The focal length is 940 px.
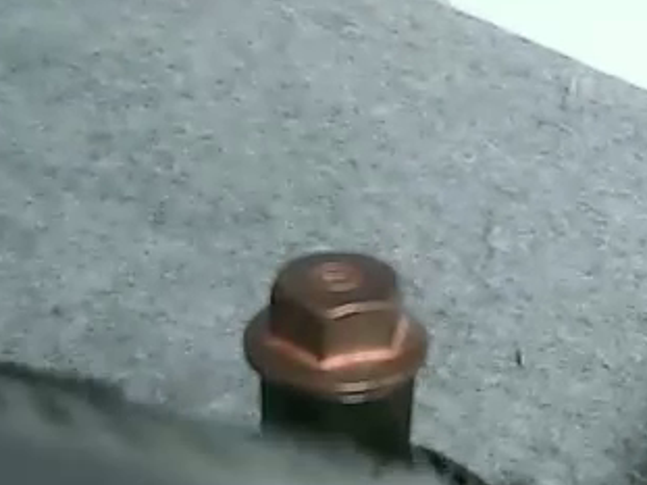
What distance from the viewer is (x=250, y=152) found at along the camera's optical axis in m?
0.349

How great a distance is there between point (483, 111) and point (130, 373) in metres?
0.213

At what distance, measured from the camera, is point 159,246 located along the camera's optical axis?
30.0 cm

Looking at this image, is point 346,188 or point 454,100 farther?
point 454,100

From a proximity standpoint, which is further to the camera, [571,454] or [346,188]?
[346,188]

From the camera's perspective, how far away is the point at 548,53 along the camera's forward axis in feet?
1.518

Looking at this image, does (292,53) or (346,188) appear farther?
(292,53)

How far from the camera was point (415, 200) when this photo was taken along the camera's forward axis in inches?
13.60

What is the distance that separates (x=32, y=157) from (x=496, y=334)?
0.165m

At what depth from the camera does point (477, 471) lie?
0.250 meters

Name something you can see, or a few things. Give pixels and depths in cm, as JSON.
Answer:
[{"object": "black sleeve", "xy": [342, 411], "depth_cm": 9.4}]

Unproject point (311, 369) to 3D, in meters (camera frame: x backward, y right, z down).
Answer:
(-0.093, -0.001, 0.013)

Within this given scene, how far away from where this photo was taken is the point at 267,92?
385mm

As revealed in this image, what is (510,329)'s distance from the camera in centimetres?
29.9

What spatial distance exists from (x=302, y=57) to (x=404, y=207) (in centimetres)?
10.5

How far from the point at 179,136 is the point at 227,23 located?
0.094 metres

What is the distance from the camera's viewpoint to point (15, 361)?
255 millimetres

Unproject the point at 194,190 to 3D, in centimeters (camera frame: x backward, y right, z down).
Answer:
(-32.6, -4.4, -1.8)
